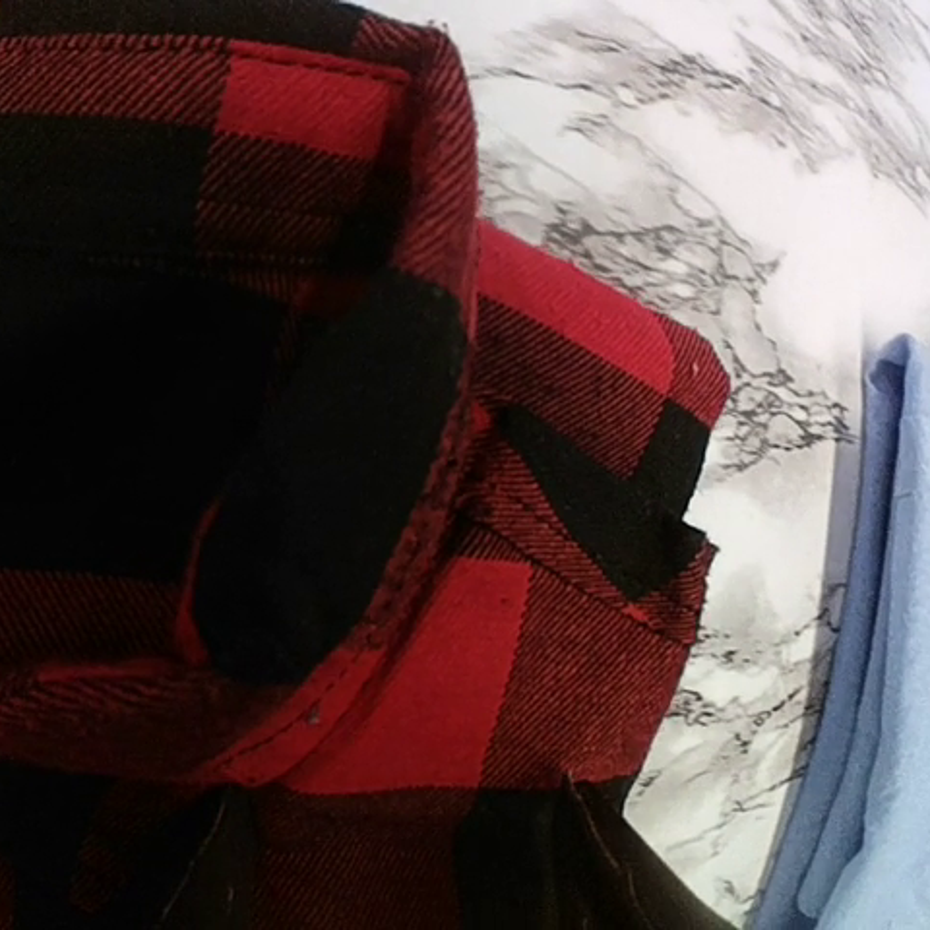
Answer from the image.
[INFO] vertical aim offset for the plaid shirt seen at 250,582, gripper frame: up 4.3 cm
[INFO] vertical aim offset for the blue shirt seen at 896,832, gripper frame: down 5.6 cm
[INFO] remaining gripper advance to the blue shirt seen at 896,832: 1.3 cm
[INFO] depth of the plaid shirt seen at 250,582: 7.8 cm
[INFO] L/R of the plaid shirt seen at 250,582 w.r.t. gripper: left
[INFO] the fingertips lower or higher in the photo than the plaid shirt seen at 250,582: lower
